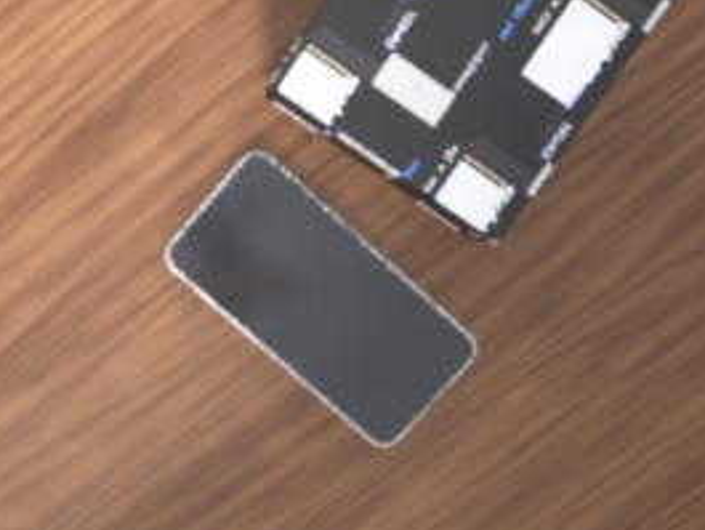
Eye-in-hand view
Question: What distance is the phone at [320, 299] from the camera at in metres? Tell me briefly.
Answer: Roughly 0.417 metres.

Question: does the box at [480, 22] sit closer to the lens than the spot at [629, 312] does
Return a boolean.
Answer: True

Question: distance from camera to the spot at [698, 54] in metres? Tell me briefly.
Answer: It's roughly 0.444 metres from the lens.

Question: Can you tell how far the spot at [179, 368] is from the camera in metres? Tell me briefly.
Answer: Roughly 0.417 metres.

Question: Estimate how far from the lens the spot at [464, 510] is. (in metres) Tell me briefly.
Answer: The depth is 0.445 metres.

